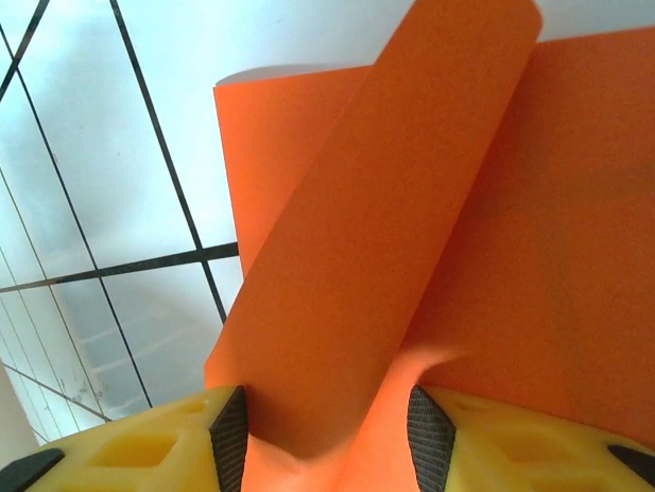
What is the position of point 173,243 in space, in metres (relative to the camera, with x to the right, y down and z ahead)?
(-0.052, -0.001, 0.141)

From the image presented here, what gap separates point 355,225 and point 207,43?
0.062 meters

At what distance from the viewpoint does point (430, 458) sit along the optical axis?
8.4 centimetres

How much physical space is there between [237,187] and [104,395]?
0.747ft

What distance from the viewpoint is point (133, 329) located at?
192mm

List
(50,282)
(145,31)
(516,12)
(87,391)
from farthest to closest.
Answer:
(87,391) → (50,282) → (145,31) → (516,12)

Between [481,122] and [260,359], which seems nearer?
[481,122]

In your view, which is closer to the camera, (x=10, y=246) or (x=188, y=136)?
(x=188, y=136)

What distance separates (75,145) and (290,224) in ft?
0.446

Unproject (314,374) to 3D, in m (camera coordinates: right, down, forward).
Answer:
(-0.003, 0.025, 0.083)

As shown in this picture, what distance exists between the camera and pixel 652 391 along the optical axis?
61 millimetres

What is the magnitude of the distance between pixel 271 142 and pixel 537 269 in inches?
2.37

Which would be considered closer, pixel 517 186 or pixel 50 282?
pixel 517 186

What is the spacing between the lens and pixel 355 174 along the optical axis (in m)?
0.072

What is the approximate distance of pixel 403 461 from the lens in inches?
3.72

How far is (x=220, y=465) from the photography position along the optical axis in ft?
0.252

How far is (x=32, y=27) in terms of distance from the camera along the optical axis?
0.160 m

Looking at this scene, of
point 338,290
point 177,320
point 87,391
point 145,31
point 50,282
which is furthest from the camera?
point 87,391

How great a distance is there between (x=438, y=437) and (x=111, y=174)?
142 millimetres

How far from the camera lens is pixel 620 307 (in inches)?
2.38

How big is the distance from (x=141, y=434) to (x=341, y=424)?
0.122 ft

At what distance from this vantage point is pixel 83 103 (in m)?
0.152

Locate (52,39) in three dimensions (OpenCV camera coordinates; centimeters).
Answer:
(-10.1, -7.6, 15.2)
